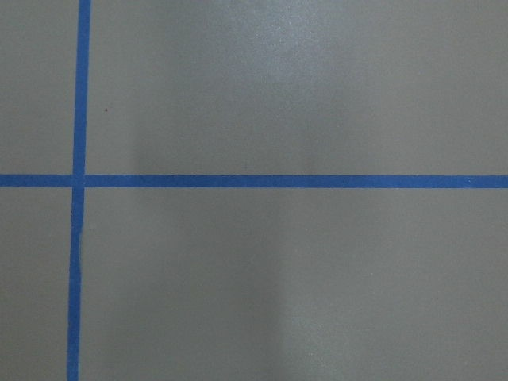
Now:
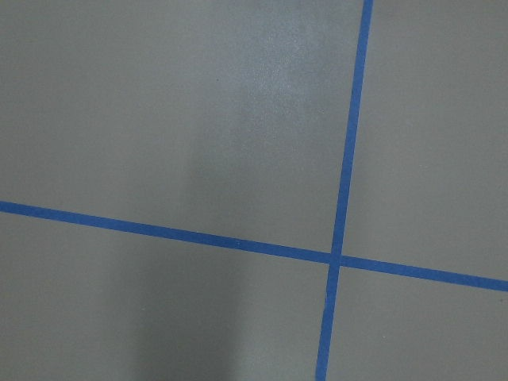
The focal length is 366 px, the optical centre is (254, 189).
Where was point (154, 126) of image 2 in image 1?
[335, 55]
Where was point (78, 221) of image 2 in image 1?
[269, 185]
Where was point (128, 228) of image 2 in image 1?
[331, 184]
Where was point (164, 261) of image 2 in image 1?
[381, 215]
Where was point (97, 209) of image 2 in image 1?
[288, 167]
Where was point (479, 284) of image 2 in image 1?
out of view
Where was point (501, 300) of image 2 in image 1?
out of view
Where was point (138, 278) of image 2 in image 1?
[354, 239]
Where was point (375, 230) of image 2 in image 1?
out of view
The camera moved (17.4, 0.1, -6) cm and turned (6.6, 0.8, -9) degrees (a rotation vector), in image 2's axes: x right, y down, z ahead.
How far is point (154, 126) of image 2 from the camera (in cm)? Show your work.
In image 1: (335, 55)
Lens distortion: small
Without the rotation = (335, 55) rotated by (-6.6, -0.8, 9) degrees = (343, 114)
Parallax in x = 343 - 154 = 189 px
Pixels from centre = 343 - 254 = 89 px
Depth = (focal length × move right - pixels from centre × move ahead) / parallax = (366 × 17.4 - 89 × (-6)) / 189 = (6368.4 - (-534)) / 189 = 6902.4 / 189 = 36.5 cm
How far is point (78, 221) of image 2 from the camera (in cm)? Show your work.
In image 1: (269, 185)
Lens distortion: small
Without the rotation = (269, 185) rotated by (-6.6, -0.8, 9) degrees = (261, 229)
Parallax in x = 261 - 78 = 183 px
Pixels from centre = 261 - 254 = 7 px
Depth = (focal length × move right - pixels from centre × move ahead) / parallax = (366 × 17.4 - 7 × (-6)) / 183 = (6368.4 - (-42)) / 183 = 6410.4 / 183 = 35.0 cm
